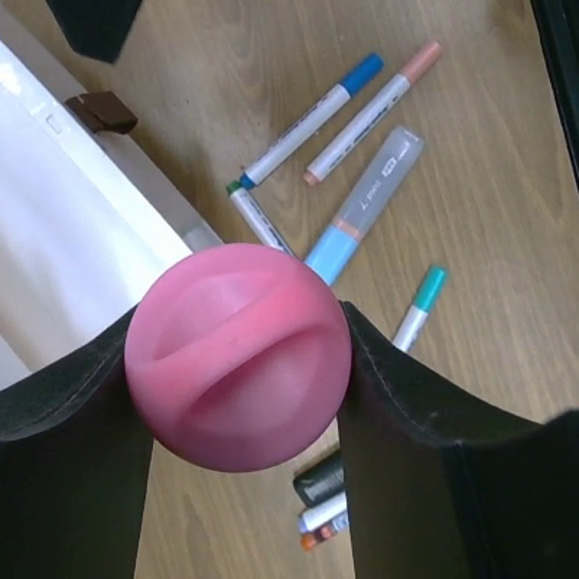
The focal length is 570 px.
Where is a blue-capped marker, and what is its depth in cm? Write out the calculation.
Position in the image: (360, 77)
Edge pixels: (243, 185), (379, 58)
Span in the image = √((379 - 243)² + (185 - 58)²) = 186 px
Actual span ≈ 12.3 cm
Depth = focal length × actual span / span in the image = 570 × 12.3 / 186 = 37.7 cm
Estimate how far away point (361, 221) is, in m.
0.37
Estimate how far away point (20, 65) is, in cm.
24.8
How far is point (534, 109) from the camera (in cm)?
36.8
